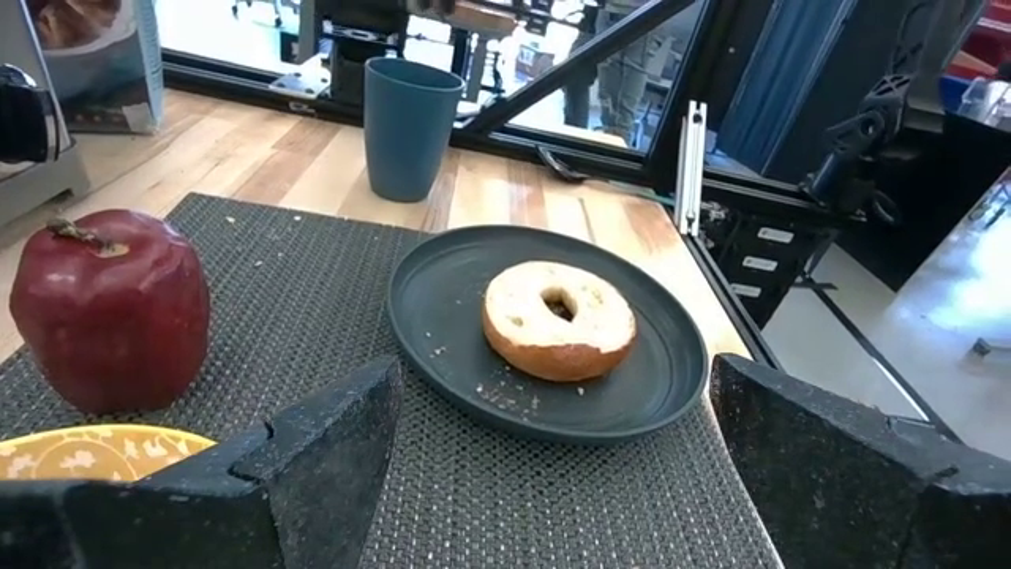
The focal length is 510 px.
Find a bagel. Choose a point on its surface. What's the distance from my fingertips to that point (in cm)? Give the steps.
Where the fingertips would meet: at (557, 379), depth ≈ 11.0 cm
Bagel: at (566, 346), depth ≈ 27.8 cm
Ahead = object depth - fingertip depth = 27.8 - 11.0 = 16.8 cm
Right of the fingertips ≈ 2.0 cm
Down from the fingertips ≈ 1.2 cm
Straight-line distance = √(ahead² + right² + down²) = √(16.8² + 2.0² + 1.2²) = 17.0 cm
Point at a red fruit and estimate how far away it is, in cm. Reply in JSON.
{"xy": [111, 299], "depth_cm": 18.1}
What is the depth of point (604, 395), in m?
0.290
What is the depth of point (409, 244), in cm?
39.0
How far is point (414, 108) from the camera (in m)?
0.390
